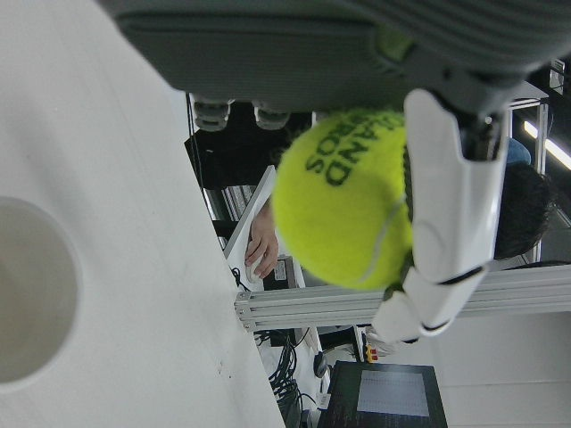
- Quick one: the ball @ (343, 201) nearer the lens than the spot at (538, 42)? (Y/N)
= N
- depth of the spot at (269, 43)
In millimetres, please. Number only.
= 79
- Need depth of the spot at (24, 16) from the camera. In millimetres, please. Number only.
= 345
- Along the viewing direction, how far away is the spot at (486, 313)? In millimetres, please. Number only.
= 578
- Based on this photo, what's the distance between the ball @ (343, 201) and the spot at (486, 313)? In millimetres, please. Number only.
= 545
